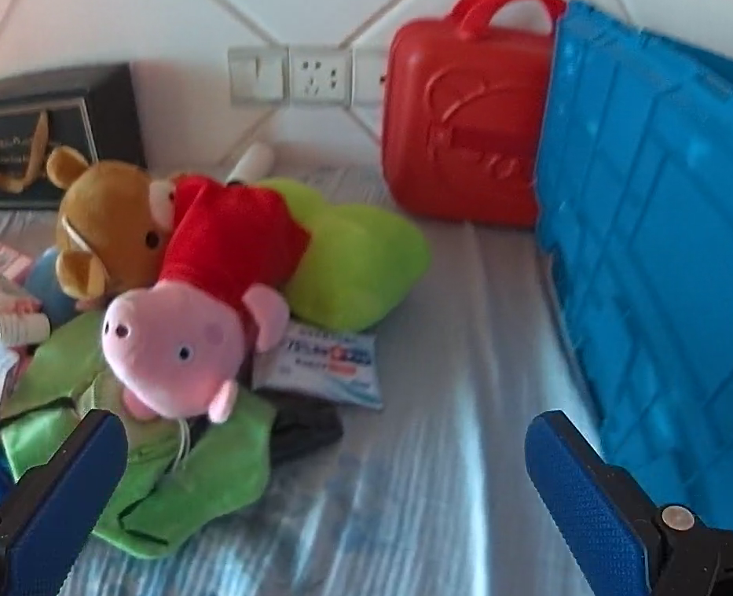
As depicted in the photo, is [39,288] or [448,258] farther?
[448,258]

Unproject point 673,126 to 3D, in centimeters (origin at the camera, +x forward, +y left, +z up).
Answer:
(22.3, -17.7, 9.3)

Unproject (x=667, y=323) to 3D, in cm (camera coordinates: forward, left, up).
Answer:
(24.0, -17.3, -1.7)

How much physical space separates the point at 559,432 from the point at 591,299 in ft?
0.904

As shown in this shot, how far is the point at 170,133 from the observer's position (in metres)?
0.616

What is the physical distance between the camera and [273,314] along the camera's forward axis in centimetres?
32.9

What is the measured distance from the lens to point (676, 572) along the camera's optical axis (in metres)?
0.056

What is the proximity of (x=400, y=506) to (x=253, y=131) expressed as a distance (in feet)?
1.687

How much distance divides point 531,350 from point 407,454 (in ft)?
0.534

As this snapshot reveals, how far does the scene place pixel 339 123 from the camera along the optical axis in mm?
624

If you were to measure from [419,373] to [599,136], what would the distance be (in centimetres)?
24.3

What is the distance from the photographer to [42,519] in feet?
0.211

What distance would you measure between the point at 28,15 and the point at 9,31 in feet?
0.144

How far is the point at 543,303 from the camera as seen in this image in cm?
48.3

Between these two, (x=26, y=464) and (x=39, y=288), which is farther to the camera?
(x=39, y=288)

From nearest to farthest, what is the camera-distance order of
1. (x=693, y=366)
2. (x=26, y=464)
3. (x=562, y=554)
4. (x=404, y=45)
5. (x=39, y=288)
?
(x=693, y=366)
(x=26, y=464)
(x=562, y=554)
(x=39, y=288)
(x=404, y=45)

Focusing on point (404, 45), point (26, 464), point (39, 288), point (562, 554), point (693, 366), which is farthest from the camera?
point (404, 45)

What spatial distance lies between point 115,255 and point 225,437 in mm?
154

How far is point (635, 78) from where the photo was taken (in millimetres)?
257

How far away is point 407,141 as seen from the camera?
20.11 inches

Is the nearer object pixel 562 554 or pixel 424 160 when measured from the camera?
pixel 562 554

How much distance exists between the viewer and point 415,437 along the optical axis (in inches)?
14.56

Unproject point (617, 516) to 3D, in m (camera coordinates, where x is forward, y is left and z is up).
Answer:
(0.072, -0.045, -0.039)
